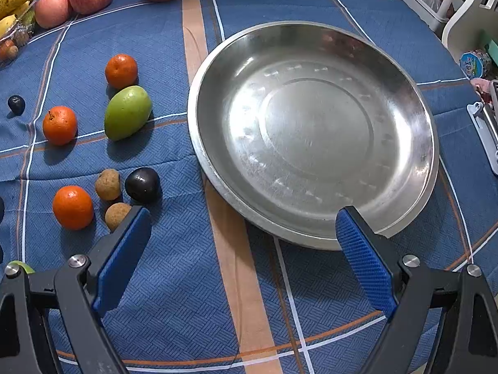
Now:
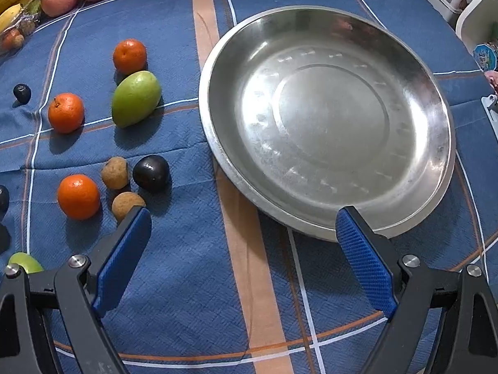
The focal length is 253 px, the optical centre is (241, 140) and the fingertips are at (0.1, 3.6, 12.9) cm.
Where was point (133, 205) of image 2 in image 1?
[126, 216]
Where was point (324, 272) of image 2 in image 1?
[311, 279]
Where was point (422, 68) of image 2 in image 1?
[405, 79]
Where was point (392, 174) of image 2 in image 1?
[376, 184]
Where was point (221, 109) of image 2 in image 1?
[209, 123]
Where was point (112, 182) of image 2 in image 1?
[105, 194]
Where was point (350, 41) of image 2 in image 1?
[335, 55]
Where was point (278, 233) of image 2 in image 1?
[264, 242]
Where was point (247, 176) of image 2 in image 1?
[234, 187]
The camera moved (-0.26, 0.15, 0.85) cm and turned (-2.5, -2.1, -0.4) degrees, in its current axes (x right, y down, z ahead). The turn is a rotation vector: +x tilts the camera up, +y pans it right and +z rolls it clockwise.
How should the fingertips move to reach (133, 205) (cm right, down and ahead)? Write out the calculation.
Same point in image 1: (126, 216)
Lens distortion: too large to triangulate
Depth ≈ 16.4 cm
Right of the camera ≈ -7.7 cm
Down from the camera ≈ 4.7 cm
From the fingertips = (right, down, depth) - fingertips = (-7.7, 4.7, 16.4) - (0.1, 3.6, 12.9) = (-7.8, 1.1, 3.5) cm
Is that point where the fingertips would close? no
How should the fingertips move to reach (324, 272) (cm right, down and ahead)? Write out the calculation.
Same point in image 1: (311, 279)
Lens distortion: too large to triangulate
Depth ≈ 15.8 cm
Right of the camera ≈ 6.0 cm
Down from the camera ≈ 9.6 cm
From the fingertips = (right, down, depth) - fingertips = (6.0, 9.6, 15.8) - (0.1, 3.6, 12.9) = (5.9, 6.0, 2.9) cm
Is that point where the fingertips would close? no
